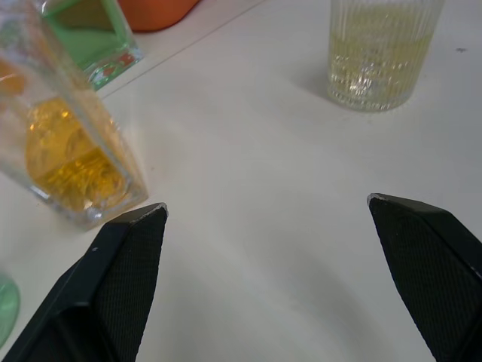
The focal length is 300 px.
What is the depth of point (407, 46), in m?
0.198
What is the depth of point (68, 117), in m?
0.173
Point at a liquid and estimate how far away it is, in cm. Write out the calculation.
Pixel: (379, 49)
Opposite edges: (330, 55), (423, 59)
Size in the image = √((423 - 330)² + (59 - 55)²) = 93 px
Physical size ≈ 6.6 cm
Distance = focal length · physical size / size in the image = 300 · 6.6 / 93 = 21.3 cm
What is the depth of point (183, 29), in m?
0.366
